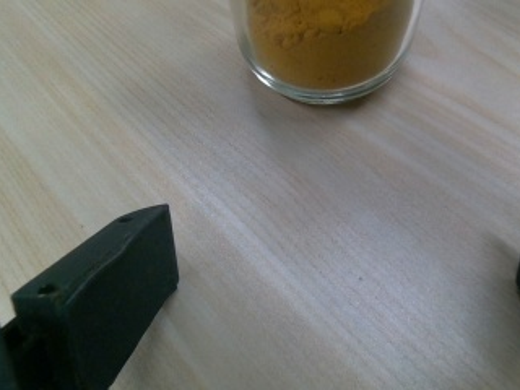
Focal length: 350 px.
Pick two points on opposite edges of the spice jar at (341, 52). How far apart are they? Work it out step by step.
Physical span ≈ 4.0 cm
Opposite edges: (242, 52), (403, 52)
Span in pixels = 403 - 242 = 161 px
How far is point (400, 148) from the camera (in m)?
0.093
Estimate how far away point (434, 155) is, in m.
0.092
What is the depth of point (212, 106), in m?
0.099
